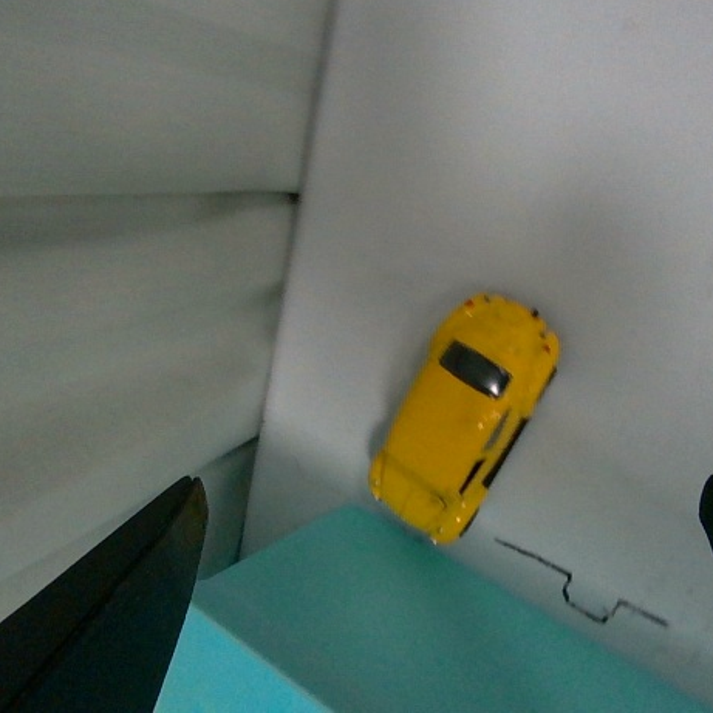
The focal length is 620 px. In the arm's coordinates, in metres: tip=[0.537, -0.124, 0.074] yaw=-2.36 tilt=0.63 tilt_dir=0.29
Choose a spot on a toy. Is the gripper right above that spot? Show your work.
Toy: pixel (467, 416)
Spot straight below the gripper: (626, 337)
Gap right in the picture ≈ -0.042 m
Gap up in the picture ≈ -0.028 m
Picture right, in the arm's axes = (cos(yaw), sin(yaw)) = (cos(-2.36), sin(-2.36)) = (-0.710, -0.704)
Picture up, in the arm's axes = (-sin(yaw), cos(yaw)) = (0.704, -0.710)
Move = gap right × picture right + gap up × picture up = -0.042 × (-0.710, -0.704) + (-0.028) × (0.704, -0.710) = (0.010, 0.049) m
Target = tip + move = (0.537, -0.124) + (0.010, 0.049) = (0.547, -0.075) m
Distance to move = √(0.010² + 0.049²) = 0.050 m
Lined up (within 0.02 m)? 0.050 ≥ 0.02, so no
